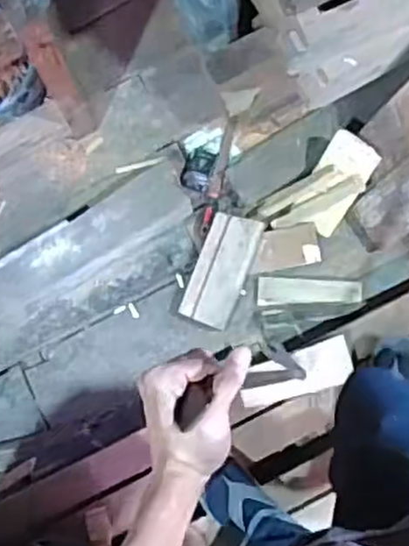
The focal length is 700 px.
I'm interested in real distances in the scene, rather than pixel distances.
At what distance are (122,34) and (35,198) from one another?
43.4cm

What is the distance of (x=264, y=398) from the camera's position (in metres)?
1.349

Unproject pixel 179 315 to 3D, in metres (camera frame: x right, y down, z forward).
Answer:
(-0.054, 0.091, 1.535)

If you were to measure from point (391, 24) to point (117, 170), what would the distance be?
68.9 cm

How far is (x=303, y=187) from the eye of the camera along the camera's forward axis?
1.504 m

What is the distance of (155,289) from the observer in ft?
5.053

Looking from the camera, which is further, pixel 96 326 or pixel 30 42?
pixel 96 326

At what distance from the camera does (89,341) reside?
1562mm

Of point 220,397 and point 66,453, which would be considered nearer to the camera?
point 220,397

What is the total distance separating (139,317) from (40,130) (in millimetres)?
474

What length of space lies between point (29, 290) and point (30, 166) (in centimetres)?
28.8

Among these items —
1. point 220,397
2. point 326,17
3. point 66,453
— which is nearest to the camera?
point 220,397

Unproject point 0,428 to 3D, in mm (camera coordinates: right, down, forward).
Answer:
(-452, 342, 1552)

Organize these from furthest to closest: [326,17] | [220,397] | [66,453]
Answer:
[66,453] > [326,17] > [220,397]

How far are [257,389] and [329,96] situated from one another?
575mm

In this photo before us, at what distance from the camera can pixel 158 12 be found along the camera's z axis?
5.334 feet

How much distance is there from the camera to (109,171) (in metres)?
1.616

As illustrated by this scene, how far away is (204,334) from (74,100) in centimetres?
56.6

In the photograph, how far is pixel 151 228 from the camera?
151.6 cm

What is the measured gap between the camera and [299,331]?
149.5 centimetres

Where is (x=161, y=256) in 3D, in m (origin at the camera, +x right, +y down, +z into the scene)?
(-0.095, -0.037, 1.534)

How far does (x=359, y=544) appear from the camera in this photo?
0.519 m

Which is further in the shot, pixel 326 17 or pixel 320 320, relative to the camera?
pixel 320 320
